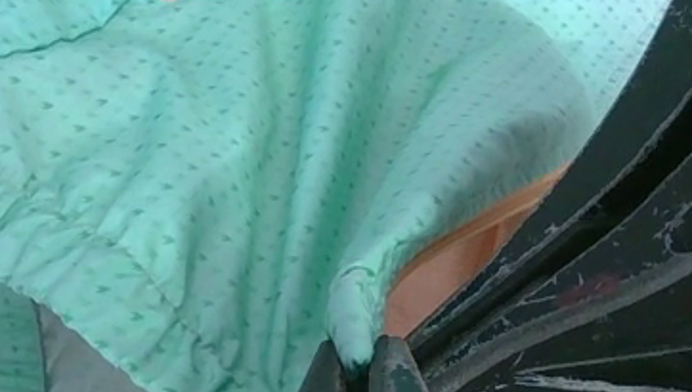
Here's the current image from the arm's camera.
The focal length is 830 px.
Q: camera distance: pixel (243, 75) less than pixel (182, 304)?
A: no
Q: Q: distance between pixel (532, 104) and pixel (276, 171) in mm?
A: Just about 71 mm.
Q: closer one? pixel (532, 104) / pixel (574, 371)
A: Pretty sure it's pixel (574, 371).
